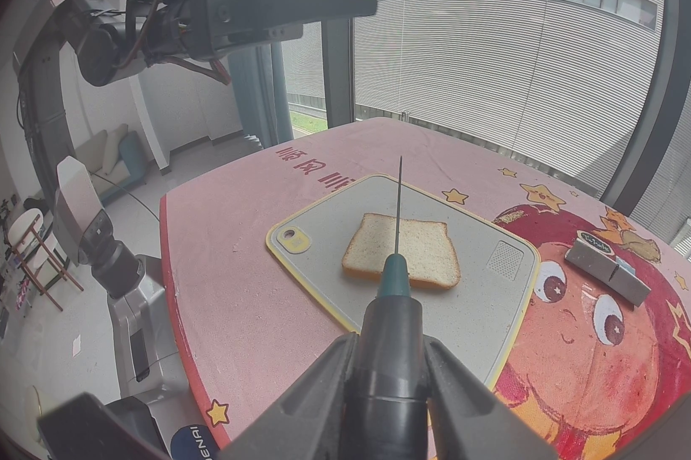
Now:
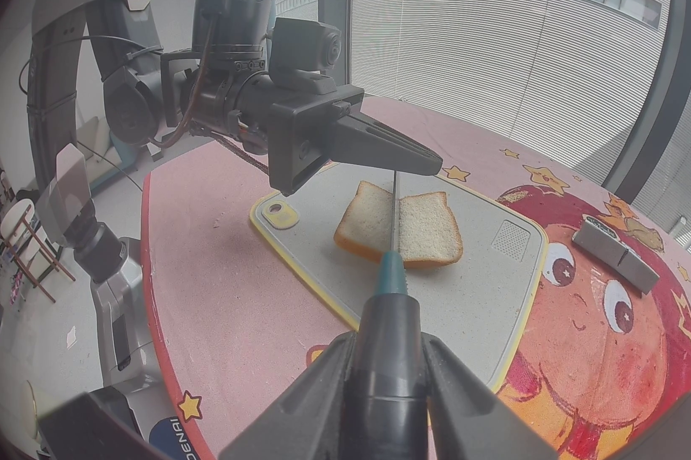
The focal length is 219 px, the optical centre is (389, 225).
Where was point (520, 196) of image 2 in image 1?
[515, 217]
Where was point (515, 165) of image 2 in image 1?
[513, 184]
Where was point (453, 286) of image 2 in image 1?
[450, 304]
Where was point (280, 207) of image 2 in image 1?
[293, 233]
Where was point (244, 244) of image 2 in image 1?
[262, 268]
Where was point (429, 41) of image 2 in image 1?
[429, 59]
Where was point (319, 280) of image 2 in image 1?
[331, 302]
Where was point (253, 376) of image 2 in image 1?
[275, 385]
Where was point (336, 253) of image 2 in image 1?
[345, 277]
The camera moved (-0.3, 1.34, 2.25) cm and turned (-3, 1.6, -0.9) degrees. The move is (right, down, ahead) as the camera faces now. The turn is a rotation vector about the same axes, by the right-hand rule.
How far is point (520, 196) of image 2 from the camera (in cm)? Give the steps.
Match in image 1: (515, 217)
Lens distortion: too large to triangulate
Depth by eye ~ 25.5 cm
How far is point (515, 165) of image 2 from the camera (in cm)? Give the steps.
Match in image 1: (513, 184)
Lens distortion: too large to triangulate
Depth by eye ~ 31.9 cm
